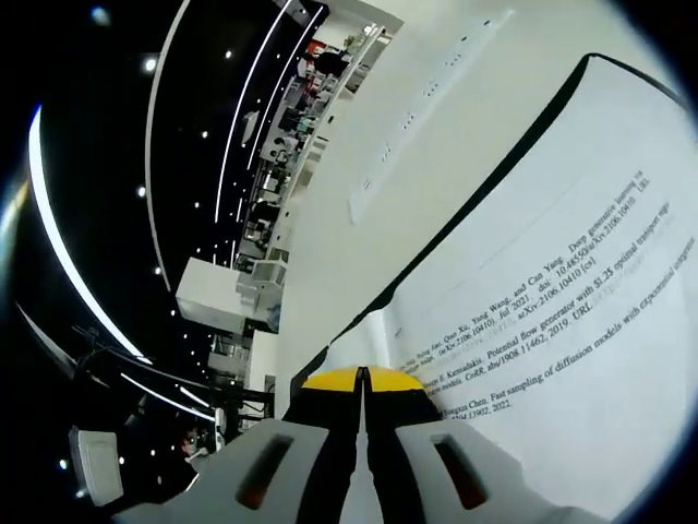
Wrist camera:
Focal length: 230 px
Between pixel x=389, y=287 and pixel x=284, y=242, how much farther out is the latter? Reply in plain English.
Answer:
It's 8.4 ft deeper.
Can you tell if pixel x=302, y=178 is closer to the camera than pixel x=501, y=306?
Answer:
No.
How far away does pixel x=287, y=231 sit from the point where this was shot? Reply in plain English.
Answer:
About 8.5 ft from the camera.
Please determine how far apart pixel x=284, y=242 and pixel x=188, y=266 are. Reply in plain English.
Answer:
The distance is about 9.4 ft.
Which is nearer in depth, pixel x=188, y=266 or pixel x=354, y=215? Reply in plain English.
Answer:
Looks like pixel x=354, y=215.
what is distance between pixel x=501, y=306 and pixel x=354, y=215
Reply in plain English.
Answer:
Roughly 0.7 ft in a straight line.
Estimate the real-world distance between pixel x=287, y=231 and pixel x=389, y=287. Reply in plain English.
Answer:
Around 8.6 ft, point to point.
